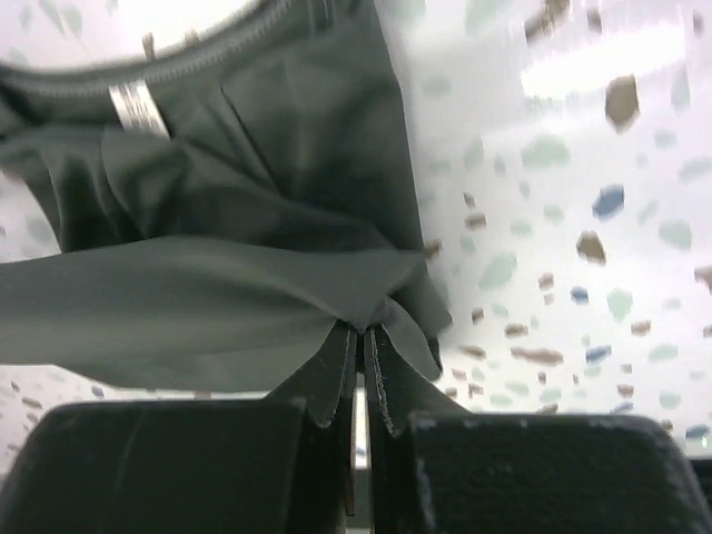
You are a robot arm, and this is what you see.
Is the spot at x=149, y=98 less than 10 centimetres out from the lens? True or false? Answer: false
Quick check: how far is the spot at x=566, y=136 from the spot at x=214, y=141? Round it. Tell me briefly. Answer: About 16 centimetres apart.
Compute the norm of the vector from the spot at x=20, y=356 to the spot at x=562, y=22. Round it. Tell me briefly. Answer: Looks like 26 centimetres.
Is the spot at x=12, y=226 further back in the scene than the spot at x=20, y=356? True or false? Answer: true
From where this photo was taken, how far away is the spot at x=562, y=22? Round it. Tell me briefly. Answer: The depth is 16 centimetres.
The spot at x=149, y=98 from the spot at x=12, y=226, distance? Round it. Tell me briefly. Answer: It's about 15 centimetres.
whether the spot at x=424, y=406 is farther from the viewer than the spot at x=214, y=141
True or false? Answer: false
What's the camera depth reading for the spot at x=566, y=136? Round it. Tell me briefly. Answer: About 18 centimetres.
